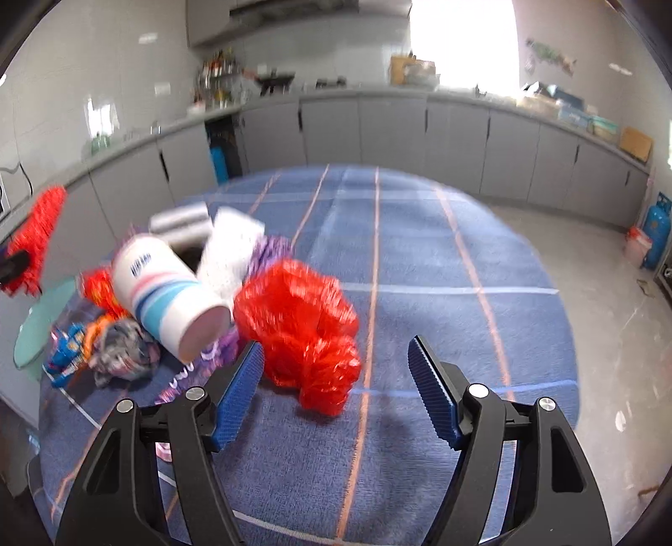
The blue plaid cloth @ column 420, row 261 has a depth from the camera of 23 cm.
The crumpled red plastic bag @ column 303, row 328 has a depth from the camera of 14 cm.
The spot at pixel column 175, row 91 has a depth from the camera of 138 cm.
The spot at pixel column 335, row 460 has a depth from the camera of 11 cm.
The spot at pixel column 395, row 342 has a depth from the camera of 17 cm.
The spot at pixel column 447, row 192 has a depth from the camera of 34 cm.
